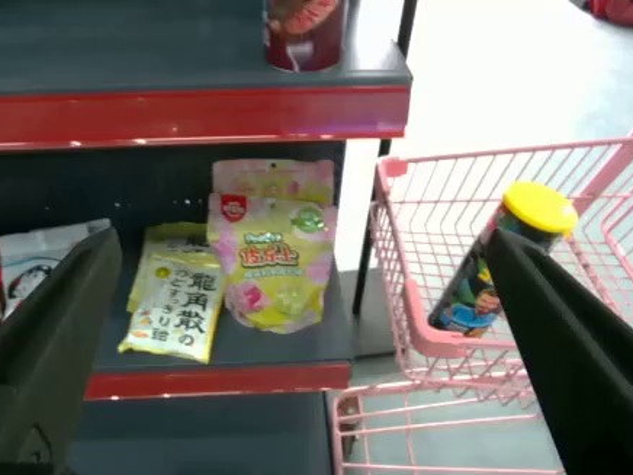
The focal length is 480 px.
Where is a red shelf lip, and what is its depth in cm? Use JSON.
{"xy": [19, 122], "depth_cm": 37.2}
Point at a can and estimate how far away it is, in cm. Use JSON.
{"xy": [305, 22], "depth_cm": 34.7}
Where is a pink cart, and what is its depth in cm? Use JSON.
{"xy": [616, 169], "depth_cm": 67.9}
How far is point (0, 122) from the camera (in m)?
0.37
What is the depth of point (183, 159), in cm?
76.5
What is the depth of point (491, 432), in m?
1.14
